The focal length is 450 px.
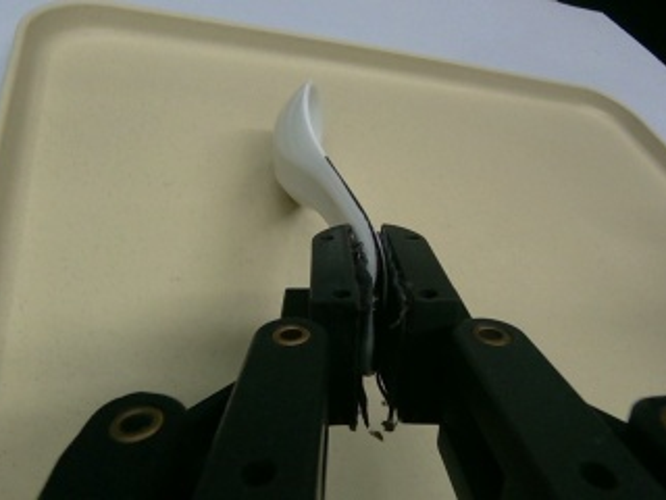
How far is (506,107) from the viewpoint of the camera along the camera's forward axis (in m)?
0.29

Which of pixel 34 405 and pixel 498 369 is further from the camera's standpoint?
pixel 34 405

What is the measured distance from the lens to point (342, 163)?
20.5cm

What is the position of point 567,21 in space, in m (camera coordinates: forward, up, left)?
(0.479, 0.241, -0.247)

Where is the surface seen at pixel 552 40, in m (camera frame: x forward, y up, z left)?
(0.424, 0.195, -0.205)

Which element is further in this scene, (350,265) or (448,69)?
(448,69)

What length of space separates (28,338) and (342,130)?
15.8cm

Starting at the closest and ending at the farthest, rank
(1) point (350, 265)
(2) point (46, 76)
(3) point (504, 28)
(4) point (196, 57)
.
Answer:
(1) point (350, 265), (2) point (46, 76), (4) point (196, 57), (3) point (504, 28)

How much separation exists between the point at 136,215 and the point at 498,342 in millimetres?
126

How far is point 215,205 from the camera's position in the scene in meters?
0.17

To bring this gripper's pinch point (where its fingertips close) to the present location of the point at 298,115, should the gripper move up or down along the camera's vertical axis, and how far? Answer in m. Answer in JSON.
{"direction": "up", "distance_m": 0.047}

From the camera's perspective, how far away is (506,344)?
0.231 feet

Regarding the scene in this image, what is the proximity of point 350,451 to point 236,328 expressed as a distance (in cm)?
4.9

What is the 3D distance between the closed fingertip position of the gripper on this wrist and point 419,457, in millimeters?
59

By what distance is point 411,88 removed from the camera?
0.27 meters

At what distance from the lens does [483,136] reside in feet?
0.86

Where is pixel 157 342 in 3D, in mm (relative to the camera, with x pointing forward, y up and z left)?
(128, -27, 50)

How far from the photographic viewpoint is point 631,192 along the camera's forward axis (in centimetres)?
27.9

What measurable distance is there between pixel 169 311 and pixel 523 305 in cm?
13.8

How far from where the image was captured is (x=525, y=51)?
15.00 inches

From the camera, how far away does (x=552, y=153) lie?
0.909 feet

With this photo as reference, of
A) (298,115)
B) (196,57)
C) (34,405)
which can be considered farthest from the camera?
(196,57)

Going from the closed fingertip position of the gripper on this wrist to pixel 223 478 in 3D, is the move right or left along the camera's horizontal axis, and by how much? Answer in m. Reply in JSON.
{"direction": "left", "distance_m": 0.018}

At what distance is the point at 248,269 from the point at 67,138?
85 millimetres

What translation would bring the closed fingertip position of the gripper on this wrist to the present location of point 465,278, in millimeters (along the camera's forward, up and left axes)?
(72, -4, -47)

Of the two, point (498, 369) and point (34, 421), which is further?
point (34, 421)

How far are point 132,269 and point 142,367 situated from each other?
3.3 cm
